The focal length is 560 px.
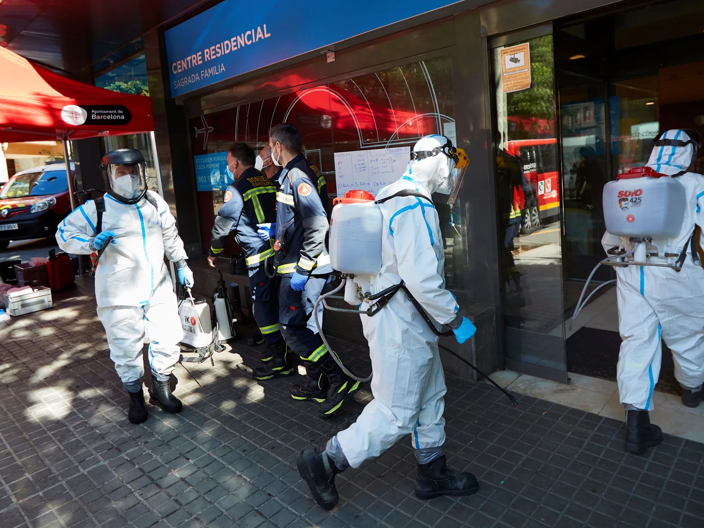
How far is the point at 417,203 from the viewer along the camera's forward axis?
8.69 feet

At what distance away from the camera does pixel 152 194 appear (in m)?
4.29

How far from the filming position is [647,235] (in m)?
3.05

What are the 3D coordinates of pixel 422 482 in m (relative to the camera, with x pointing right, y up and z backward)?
(0.37, -1.14, -2.89)

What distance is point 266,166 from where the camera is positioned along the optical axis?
5279 millimetres

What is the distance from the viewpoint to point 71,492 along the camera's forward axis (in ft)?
10.9

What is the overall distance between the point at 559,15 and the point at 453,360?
264 centimetres

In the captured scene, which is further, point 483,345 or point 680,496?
point 483,345

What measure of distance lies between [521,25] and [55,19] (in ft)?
20.7

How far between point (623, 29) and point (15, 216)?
45.3 ft

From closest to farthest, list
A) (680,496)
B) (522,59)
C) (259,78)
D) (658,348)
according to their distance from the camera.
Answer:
(680,496) < (658,348) < (522,59) < (259,78)

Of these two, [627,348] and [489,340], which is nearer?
[627,348]

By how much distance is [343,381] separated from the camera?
4.14 metres

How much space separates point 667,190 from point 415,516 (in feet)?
7.23

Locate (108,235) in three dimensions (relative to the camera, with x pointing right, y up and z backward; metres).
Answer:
(-1.62, 0.19, -3.86)

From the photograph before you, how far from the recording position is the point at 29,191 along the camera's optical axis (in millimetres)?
15338

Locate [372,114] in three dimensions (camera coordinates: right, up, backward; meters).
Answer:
(0.20, 1.40, -5.22)

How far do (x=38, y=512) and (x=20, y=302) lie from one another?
5.16 metres

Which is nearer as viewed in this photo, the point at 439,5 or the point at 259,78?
the point at 439,5

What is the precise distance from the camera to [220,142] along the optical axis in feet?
24.7

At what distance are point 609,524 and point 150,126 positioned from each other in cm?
649

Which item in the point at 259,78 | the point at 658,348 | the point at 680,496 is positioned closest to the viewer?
the point at 680,496

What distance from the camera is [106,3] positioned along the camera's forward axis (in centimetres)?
667
